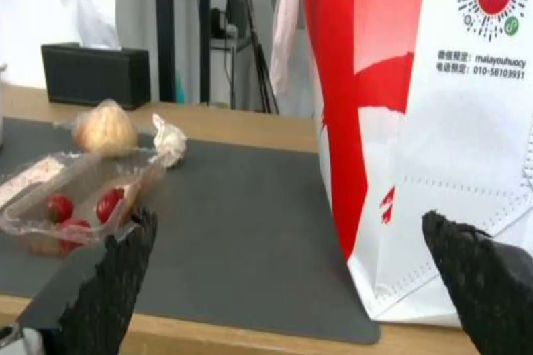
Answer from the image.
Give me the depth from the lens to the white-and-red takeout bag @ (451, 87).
It's roughly 23.2 centimeters from the lens.
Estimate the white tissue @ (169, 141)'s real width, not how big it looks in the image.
That'd be about 4.9 centimeters.
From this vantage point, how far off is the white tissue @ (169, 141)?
51.6 centimeters from the camera.
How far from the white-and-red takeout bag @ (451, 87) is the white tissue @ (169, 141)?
Close to 40.2 centimeters.
